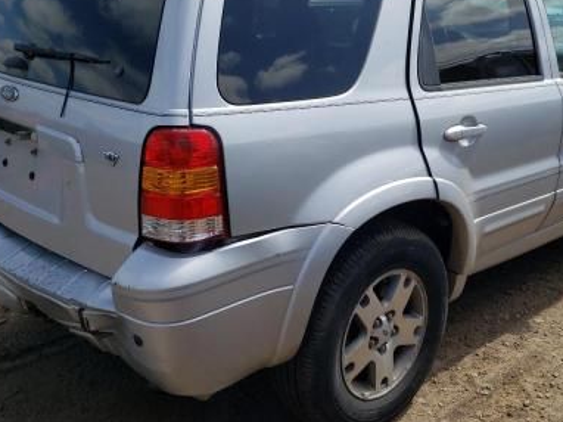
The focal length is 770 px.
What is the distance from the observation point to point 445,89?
2.99 metres

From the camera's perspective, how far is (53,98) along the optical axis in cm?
260

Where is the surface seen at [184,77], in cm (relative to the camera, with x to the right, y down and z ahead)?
(-28, -39, 227)

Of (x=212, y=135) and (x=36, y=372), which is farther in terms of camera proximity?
(x=36, y=372)

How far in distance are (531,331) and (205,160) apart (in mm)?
2332

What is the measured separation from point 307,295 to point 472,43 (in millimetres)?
1372

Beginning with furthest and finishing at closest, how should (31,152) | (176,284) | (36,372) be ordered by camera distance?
1. (36,372)
2. (31,152)
3. (176,284)

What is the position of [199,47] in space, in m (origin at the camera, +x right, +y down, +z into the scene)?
(-0.24, -0.48, 2.29)

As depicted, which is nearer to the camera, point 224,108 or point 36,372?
point 224,108

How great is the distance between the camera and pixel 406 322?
305 centimetres

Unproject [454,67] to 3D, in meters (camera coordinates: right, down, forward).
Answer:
(0.70, -0.58, 3.06)

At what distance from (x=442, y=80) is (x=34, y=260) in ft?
5.46

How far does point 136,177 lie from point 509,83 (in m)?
1.79

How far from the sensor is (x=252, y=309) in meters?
2.43

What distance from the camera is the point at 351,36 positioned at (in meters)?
2.69

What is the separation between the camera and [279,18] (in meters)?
2.48

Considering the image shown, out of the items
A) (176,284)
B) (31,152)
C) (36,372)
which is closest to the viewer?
(176,284)

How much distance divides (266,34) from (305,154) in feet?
1.32

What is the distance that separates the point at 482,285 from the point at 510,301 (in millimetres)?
249

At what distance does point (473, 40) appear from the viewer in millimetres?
3183

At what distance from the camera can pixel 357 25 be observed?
8.90 feet

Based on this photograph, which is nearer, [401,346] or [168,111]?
[168,111]

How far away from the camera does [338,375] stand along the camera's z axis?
9.12 feet
